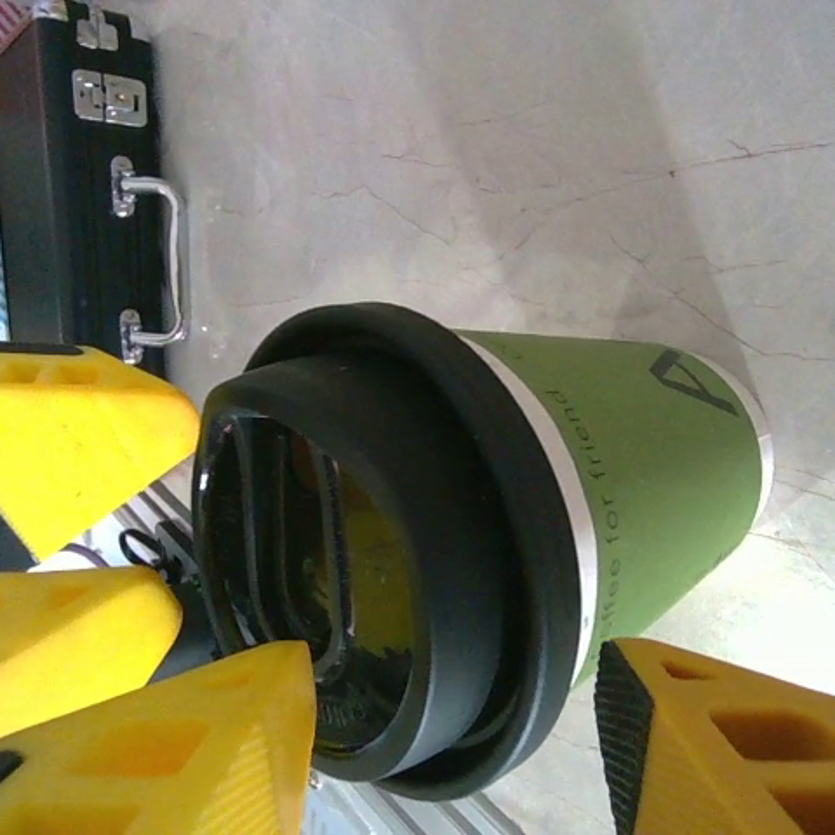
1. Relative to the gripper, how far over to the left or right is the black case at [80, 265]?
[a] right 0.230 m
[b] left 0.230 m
b
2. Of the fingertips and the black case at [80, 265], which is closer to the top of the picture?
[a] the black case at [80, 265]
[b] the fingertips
a
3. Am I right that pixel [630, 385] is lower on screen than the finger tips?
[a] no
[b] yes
a
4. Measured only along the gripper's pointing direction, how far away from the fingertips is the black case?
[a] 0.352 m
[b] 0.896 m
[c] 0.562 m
a
